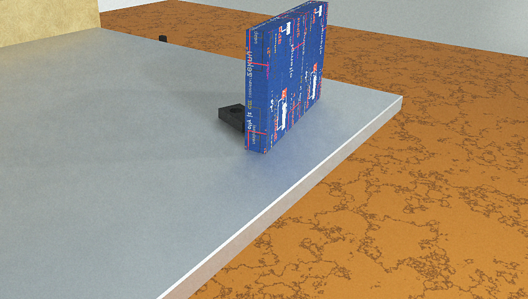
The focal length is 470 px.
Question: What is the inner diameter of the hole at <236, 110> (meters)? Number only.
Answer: 0.021

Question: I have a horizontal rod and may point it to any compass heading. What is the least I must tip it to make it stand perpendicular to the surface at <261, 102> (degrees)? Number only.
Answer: 0

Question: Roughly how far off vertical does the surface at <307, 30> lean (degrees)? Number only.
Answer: 0

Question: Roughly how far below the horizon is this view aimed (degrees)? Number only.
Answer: 27

